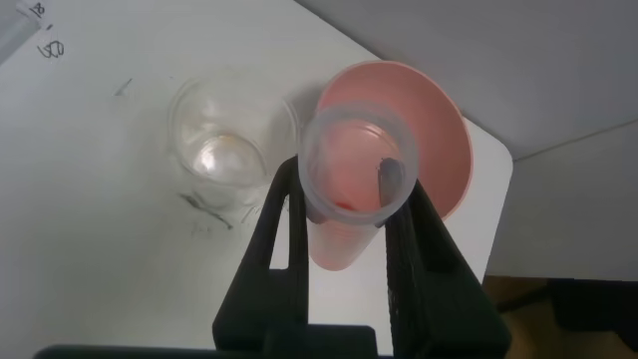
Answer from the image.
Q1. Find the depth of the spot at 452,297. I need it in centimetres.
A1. Around 7.4 centimetres

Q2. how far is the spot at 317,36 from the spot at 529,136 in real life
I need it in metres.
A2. Around 0.276 metres

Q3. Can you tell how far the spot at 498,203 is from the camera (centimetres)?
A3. Around 38.6 centimetres

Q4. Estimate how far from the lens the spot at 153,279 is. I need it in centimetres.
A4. Around 25.8 centimetres

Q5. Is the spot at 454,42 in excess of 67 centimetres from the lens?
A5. No

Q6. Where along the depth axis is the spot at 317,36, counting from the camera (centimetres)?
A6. Around 36.1 centimetres

